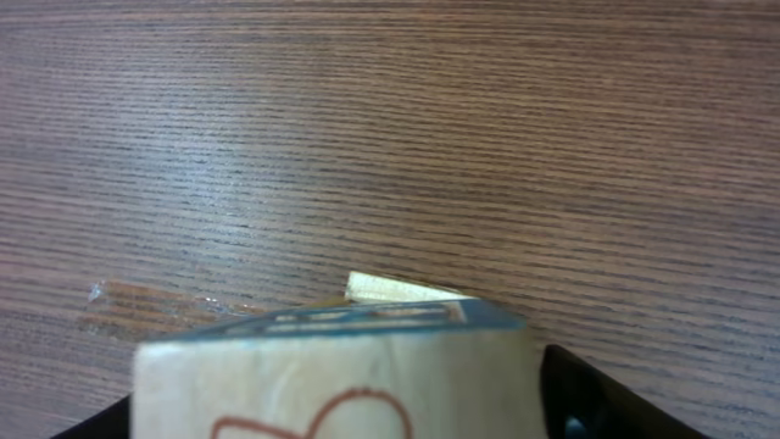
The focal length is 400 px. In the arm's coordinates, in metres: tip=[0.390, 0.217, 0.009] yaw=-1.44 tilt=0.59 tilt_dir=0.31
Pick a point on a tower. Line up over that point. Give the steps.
Tower: pixel (329, 378)
Spot straight below the gripper: (385, 363)
Gap right in the picture ≈ -0.003 m
Gap up in the picture ≈ 0.005 m (measured in the arm's xy plane; from this camera angle, the point appears below the landing spot)
Picture right, in the arm's axes = (cos(yaw), sin(yaw)) = (cos(-1.44), sin(-1.44)) = (0.130, -0.991)
Picture up, in the arm's axes = (-sin(yaw), cos(yaw)) = (0.991, 0.130)
Move = gap right × picture right + gap up × picture up = -0.003 × (0.130, -0.991) + 0.005 × (0.991, 0.130) = (0.005, 0.004) m
New position = tip + move = (0.390, 0.217) + (0.005, 0.004) = (0.395, 0.221) m
Distance to move = √(0.005² + 0.004²) = 0.006 m
Already lined up (within 0.02 m)? 0.006 < 0.02, so yes
